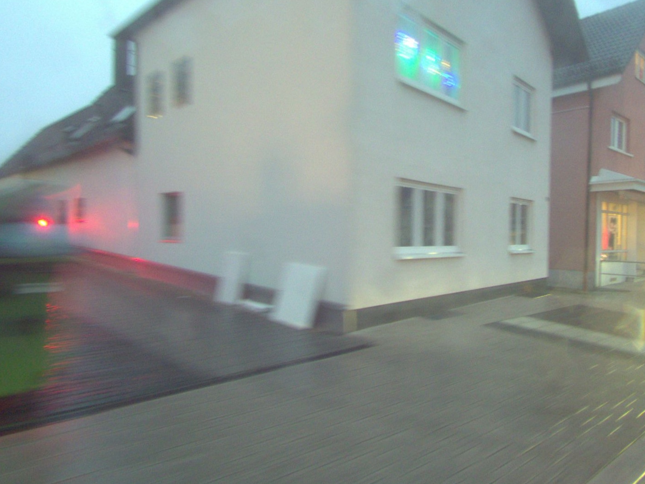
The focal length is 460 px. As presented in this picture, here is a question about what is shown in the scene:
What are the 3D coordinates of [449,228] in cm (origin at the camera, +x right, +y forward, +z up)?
(258, 924, 26)

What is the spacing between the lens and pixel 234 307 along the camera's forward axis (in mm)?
8010

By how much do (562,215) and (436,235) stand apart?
10073mm

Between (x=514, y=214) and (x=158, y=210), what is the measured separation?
874 cm

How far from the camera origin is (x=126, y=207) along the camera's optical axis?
12166 mm

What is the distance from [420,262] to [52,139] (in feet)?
59.7

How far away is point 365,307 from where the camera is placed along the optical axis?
680cm

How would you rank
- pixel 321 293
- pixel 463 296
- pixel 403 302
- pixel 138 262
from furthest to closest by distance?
pixel 138 262
pixel 463 296
pixel 403 302
pixel 321 293

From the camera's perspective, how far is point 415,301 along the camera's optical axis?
771 centimetres

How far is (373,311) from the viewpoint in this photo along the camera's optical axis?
6.95m

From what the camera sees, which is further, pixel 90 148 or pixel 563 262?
pixel 563 262

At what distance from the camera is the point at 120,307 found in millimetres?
7579

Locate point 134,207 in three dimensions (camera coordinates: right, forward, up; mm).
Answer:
(-4812, 11782, 839)

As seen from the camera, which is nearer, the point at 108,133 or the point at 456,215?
the point at 456,215

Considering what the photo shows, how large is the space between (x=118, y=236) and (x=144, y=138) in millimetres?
2829

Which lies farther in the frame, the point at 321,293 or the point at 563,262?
the point at 563,262

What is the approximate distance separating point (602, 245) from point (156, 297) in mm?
14303

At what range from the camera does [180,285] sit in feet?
32.8

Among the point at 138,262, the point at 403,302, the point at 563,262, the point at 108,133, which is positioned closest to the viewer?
the point at 403,302

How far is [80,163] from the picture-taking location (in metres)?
14.4

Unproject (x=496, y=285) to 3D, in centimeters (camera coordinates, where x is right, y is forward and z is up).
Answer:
(387, 1006, -92)

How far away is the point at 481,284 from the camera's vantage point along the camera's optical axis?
9.48 metres

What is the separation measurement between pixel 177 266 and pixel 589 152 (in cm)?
1390
